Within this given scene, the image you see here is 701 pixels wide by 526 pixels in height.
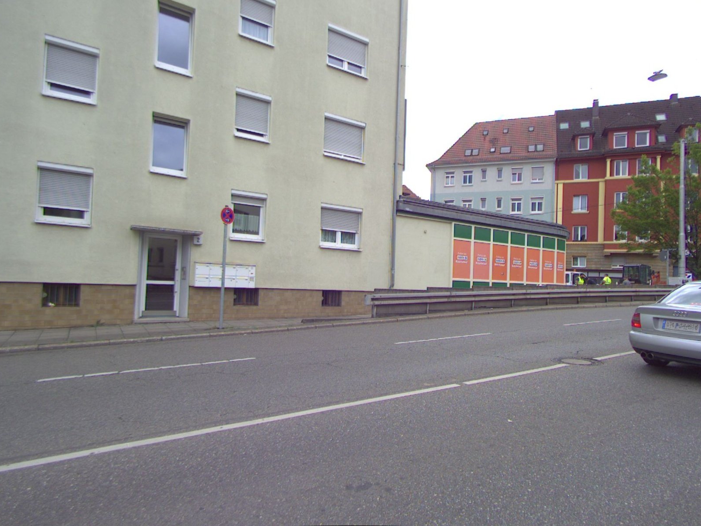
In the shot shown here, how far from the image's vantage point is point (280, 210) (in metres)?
13.4

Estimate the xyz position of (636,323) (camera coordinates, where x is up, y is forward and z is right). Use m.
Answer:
(-0.86, 6.30, 4.22)

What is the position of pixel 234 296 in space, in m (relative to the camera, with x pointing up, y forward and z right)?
(-1.11, 15.01, -4.03)

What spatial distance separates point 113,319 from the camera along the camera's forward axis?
36.0 ft

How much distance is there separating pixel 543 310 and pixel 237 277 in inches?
412

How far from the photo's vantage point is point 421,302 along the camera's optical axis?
1412cm

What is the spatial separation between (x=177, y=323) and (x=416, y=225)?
9.26m

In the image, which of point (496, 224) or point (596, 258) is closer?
point (496, 224)

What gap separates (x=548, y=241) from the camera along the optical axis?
2074 centimetres

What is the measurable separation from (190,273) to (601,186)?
47437mm

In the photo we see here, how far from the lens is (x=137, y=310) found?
1160 cm

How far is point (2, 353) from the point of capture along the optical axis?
306 inches

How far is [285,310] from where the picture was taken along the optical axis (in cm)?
1346

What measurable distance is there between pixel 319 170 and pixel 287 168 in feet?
3.69

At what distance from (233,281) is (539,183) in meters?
44.8

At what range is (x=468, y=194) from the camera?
51.7 m

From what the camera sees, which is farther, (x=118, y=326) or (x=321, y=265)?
(x=321, y=265)

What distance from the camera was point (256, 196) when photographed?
43.0ft

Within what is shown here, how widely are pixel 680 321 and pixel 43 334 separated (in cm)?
1151

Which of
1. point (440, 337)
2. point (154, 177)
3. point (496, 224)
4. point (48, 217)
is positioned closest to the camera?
point (440, 337)

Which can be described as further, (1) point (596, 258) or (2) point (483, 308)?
(1) point (596, 258)

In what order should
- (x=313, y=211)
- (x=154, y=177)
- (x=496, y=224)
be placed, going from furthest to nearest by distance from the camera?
(x=496, y=224) > (x=313, y=211) > (x=154, y=177)

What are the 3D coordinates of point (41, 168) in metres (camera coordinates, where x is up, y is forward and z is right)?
(2.14, 10.30, -7.31)
